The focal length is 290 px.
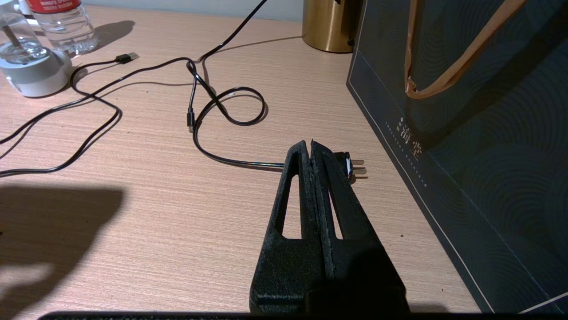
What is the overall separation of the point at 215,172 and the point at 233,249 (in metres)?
0.089

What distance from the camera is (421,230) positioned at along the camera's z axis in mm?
264

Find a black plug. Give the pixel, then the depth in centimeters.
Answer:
[350, 164], 29.6 centimeters

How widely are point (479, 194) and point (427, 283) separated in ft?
0.272

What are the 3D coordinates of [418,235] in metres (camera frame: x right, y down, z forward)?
(0.121, 0.066, 0.261)

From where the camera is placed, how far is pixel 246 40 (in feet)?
1.667

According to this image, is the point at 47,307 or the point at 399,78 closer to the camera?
the point at 47,307

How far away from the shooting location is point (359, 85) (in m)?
0.375

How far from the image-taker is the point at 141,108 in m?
0.369

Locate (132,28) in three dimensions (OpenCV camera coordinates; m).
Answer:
(-0.283, -0.248, 0.528)

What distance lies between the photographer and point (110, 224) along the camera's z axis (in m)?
0.255

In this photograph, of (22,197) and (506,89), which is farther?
(22,197)

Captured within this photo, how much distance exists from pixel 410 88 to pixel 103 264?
0.296 m

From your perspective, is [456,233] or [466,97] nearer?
[466,97]

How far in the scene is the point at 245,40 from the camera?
1.666 ft

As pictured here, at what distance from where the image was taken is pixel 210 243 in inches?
9.69

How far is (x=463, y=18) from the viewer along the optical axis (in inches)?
7.68

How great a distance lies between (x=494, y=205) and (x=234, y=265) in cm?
19.4

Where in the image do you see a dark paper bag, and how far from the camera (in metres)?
(479,146), 0.197 metres
